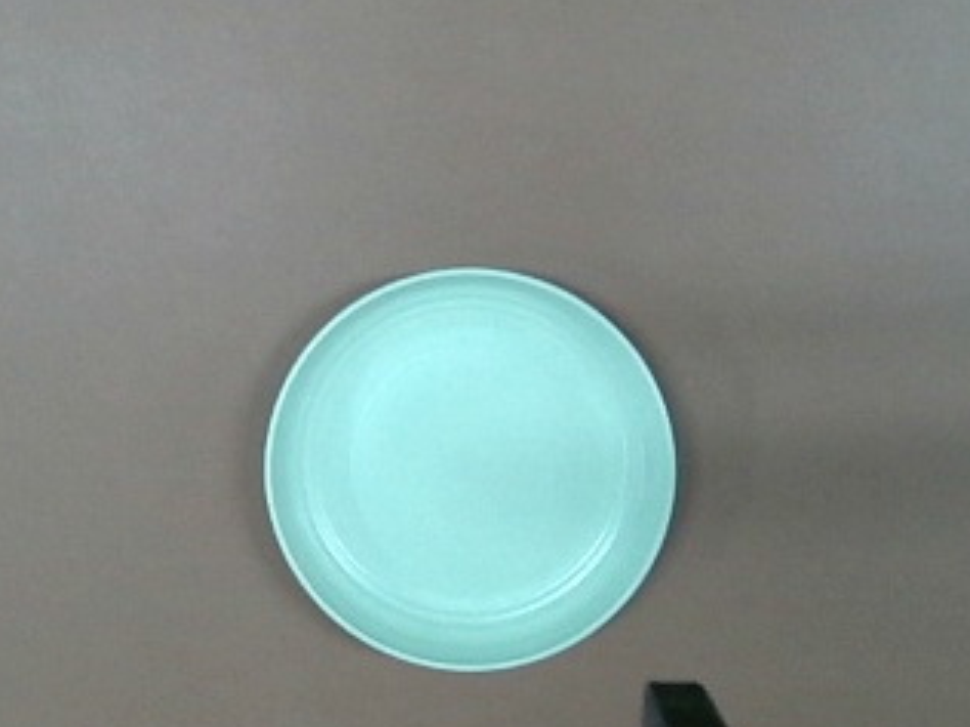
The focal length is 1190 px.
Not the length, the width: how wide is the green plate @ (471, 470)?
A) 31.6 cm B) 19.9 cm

B)

